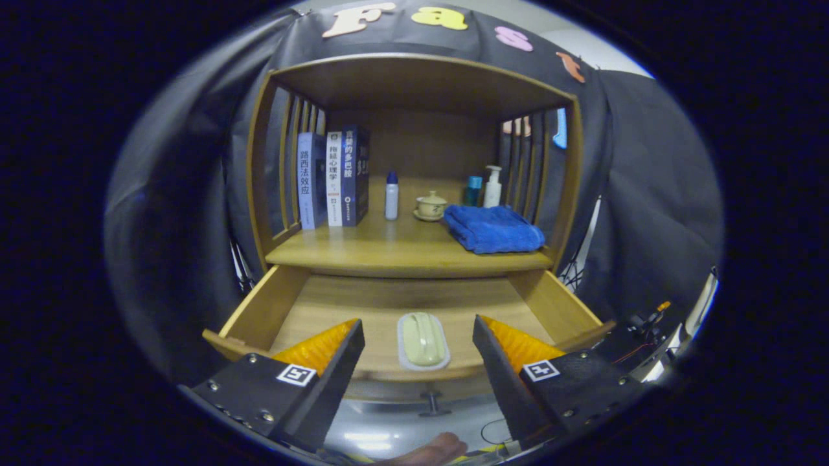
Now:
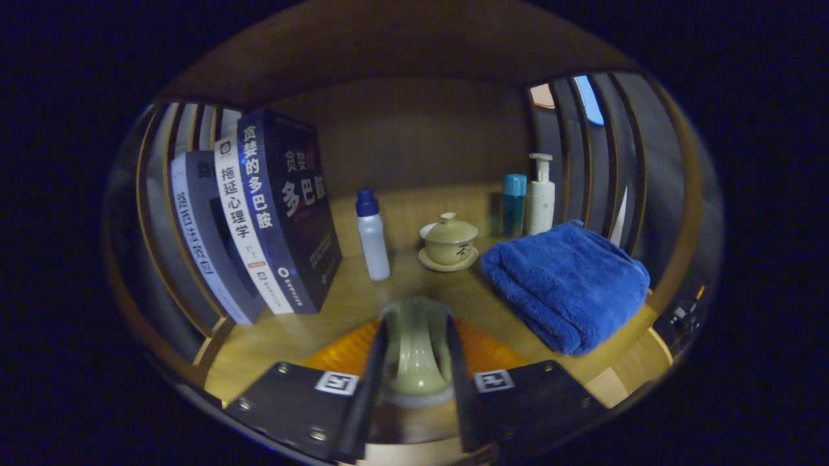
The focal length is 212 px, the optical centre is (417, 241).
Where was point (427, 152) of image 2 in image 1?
[428, 158]
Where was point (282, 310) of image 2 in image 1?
[335, 224]
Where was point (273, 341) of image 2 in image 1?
[326, 236]
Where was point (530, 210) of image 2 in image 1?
[483, 199]
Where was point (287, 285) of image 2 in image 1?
[346, 206]
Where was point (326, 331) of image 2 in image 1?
[359, 229]
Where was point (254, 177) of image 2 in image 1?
[348, 154]
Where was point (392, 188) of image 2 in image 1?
[404, 175]
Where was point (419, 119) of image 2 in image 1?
[427, 139]
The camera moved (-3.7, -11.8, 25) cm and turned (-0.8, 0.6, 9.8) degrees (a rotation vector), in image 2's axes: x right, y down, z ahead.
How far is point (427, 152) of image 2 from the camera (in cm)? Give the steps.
In image 1: (428, 158)
Lens distortion: too large to triangulate
Depth ≈ 31.3 cm
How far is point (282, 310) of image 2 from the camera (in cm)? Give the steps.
In image 1: (335, 224)
Lens distortion: too large to triangulate
Depth ≈ 20.0 cm
